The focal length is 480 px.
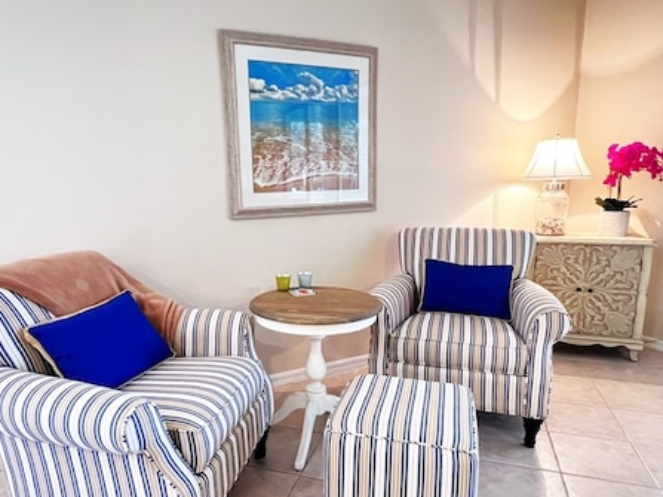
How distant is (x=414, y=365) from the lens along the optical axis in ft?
7.11

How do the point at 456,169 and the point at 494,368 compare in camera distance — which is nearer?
the point at 494,368

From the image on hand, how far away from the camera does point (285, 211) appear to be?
2569 mm

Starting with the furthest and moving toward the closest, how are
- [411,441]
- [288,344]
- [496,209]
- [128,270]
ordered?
[496,209], [288,344], [128,270], [411,441]

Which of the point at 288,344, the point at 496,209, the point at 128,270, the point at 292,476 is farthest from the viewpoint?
the point at 496,209

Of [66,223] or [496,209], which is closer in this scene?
[66,223]

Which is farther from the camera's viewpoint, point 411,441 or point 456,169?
point 456,169

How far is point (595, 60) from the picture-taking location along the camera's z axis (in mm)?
3437

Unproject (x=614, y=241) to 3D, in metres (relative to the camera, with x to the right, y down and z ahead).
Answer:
(1.70, -0.04, 2.96)

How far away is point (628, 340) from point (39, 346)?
3.19 m

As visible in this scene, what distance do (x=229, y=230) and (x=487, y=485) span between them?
165cm

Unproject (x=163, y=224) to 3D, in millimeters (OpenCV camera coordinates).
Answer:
(-819, -113, 2296)

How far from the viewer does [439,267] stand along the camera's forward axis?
2.57 metres

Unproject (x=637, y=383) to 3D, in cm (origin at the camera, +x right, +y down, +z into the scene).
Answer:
(174, 77, 275)

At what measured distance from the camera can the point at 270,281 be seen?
2604 millimetres

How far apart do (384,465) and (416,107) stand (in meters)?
2.13

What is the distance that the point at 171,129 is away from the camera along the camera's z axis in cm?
225

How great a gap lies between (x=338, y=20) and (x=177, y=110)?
3.28 ft

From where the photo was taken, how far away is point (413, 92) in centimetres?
287

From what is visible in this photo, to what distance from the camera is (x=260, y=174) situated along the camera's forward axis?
2477 millimetres

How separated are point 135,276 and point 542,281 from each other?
8.15 ft

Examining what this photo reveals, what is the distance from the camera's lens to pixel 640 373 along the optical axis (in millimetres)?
2901

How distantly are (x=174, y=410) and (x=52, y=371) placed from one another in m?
0.47
